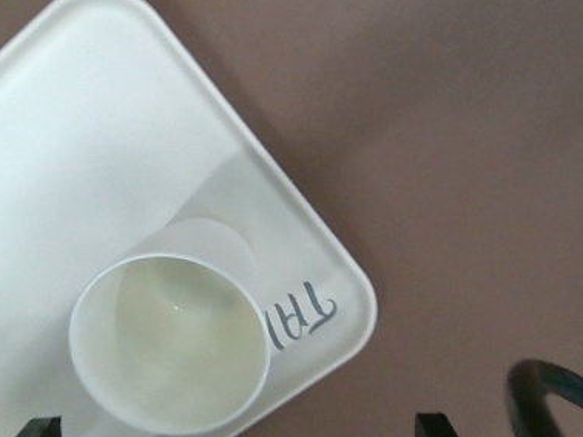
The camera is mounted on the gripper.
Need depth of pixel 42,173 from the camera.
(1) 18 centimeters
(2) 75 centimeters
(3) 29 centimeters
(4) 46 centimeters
3
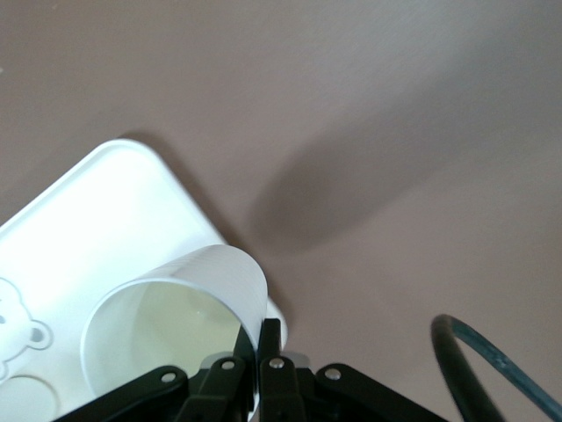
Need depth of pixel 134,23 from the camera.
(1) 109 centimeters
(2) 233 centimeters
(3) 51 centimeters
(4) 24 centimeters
4
